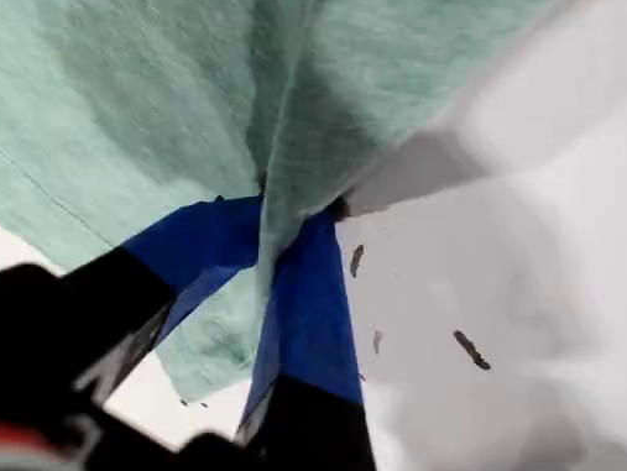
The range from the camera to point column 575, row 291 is 147mm.
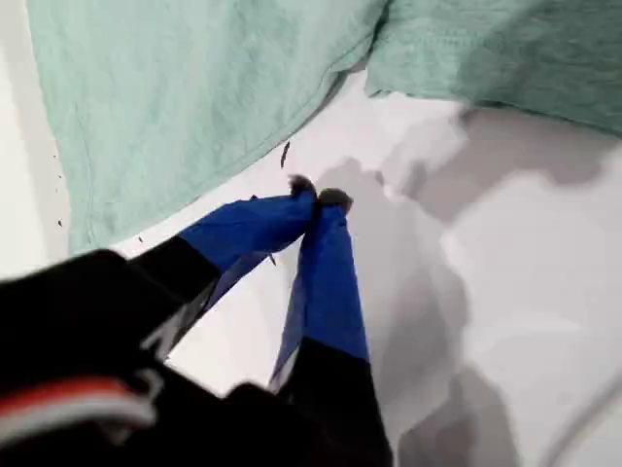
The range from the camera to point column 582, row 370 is 162mm.
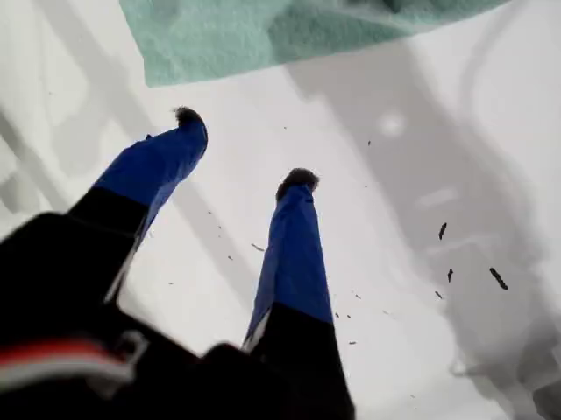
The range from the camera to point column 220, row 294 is 373mm.
